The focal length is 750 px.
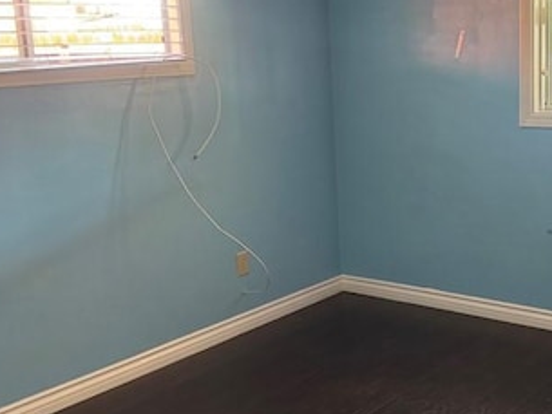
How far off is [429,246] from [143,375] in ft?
5.47

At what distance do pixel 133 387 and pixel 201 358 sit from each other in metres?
0.39

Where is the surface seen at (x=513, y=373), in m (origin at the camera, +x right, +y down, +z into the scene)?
(1.07, 0.76, 3.29)

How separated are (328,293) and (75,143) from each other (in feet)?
6.09

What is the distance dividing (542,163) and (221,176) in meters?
1.64

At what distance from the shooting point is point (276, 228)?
426 cm

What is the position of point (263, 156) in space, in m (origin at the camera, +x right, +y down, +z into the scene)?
(-0.06, -0.28, 4.15)

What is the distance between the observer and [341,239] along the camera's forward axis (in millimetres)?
4640

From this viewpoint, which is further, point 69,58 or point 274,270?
point 274,270

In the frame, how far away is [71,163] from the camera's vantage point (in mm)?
3392

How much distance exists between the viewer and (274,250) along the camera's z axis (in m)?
4.26

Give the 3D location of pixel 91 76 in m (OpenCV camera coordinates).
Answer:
(-0.78, -0.57, 3.40)

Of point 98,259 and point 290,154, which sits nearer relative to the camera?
point 98,259

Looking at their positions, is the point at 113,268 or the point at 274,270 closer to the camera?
the point at 113,268

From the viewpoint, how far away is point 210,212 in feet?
12.9

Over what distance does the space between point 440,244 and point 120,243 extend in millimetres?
1722

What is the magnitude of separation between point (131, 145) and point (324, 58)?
1406 mm

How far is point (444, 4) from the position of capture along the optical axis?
387 cm

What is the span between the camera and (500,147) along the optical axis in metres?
3.78

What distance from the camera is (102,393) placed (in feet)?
11.6

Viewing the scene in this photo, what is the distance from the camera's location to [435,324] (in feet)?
13.1
